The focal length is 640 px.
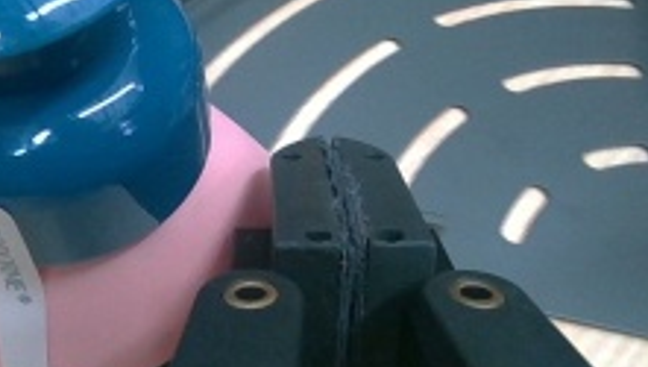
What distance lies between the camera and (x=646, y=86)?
0.253 m

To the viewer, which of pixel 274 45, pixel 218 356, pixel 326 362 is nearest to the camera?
pixel 218 356

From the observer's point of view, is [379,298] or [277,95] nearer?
[379,298]

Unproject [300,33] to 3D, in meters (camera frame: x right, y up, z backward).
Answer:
(-0.010, 0.059, -0.251)

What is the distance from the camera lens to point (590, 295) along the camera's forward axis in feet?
0.662

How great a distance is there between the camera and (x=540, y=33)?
263 millimetres

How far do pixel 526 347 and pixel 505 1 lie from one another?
0.234 metres

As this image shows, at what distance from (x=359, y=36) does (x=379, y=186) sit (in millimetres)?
168

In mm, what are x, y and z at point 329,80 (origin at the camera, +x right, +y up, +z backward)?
(2, 38, -240)

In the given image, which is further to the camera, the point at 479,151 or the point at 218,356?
the point at 479,151

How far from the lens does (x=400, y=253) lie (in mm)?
80

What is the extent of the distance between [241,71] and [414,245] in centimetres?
17.0

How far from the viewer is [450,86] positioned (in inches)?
9.59

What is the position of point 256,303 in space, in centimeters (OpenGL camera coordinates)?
(-0.8, -1.4, -7.2)

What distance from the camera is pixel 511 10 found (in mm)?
270

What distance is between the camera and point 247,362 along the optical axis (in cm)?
6.2

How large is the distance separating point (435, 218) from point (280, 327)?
148mm

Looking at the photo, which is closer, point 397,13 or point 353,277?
point 353,277

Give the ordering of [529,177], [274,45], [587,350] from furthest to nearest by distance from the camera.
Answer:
[274,45] → [529,177] → [587,350]

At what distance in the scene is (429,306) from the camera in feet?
0.242

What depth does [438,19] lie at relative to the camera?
0.264 m
